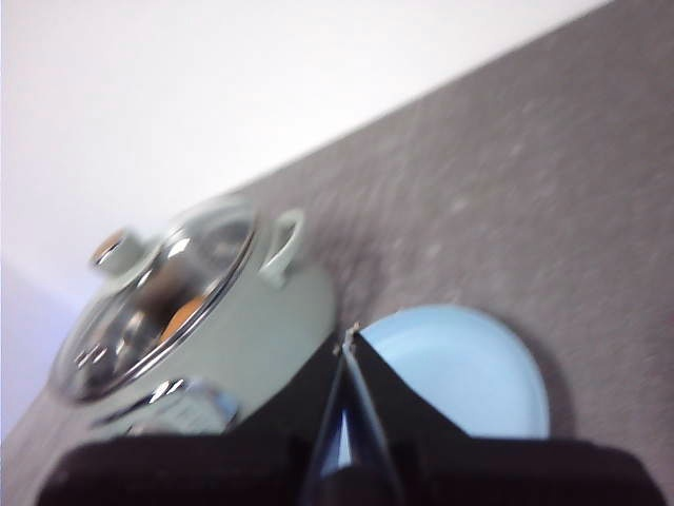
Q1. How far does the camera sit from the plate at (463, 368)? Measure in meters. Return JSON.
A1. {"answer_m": 0.343}

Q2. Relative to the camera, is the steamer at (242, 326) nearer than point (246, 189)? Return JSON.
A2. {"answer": true}

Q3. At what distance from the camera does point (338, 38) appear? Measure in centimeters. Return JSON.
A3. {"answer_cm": 72.3}

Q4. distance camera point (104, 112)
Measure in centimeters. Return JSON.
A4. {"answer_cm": 88.9}

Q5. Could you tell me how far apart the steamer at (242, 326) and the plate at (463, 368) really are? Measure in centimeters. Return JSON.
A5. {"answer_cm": 16.7}

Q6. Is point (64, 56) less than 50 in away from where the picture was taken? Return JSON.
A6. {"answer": true}

